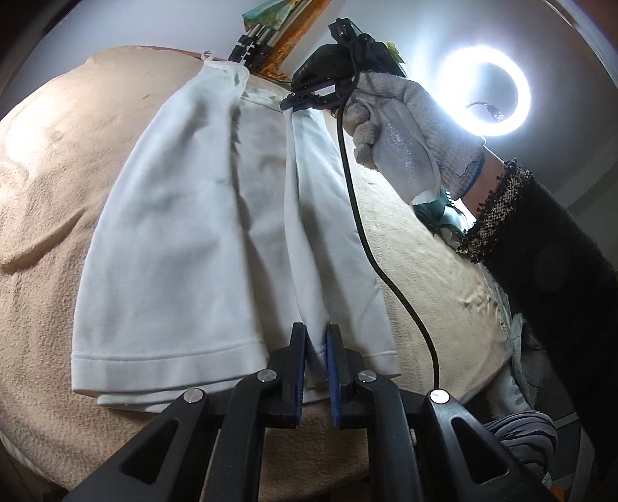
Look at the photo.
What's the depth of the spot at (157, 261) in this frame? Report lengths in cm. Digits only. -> 10
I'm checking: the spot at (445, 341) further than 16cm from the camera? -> Yes
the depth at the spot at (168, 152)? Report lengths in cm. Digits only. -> 14
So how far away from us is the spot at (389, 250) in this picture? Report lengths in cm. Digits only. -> 26
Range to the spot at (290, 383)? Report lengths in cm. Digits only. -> 7
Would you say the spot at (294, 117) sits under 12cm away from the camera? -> No
